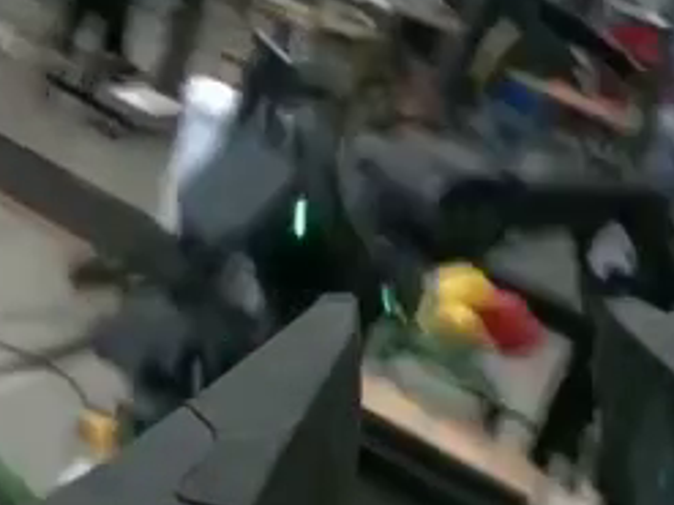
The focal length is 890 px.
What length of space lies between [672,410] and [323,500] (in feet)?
0.11

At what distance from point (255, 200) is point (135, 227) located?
325.7cm

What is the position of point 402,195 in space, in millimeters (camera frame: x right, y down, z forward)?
(35, -31, 464)

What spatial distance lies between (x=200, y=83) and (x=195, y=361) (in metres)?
3.25

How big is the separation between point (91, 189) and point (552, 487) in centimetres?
313.2

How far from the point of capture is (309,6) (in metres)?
5.15

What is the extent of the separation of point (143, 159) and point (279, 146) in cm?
403.6

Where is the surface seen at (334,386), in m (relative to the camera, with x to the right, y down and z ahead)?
(0.000, 0.012, 0.083)

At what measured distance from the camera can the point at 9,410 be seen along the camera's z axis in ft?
7.44

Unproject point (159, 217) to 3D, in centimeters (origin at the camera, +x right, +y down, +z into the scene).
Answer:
(-73.1, -15.4, 375.1)

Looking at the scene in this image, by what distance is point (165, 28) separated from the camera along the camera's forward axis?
16.909 feet

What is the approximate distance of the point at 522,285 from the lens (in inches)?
47.64

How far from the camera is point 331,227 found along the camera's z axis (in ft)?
1.39

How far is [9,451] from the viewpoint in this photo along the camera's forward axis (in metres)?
2.13

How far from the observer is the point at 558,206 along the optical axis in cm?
53.6

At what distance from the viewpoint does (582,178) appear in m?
0.56

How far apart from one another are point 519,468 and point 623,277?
42.7cm

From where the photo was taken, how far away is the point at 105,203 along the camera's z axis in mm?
3674
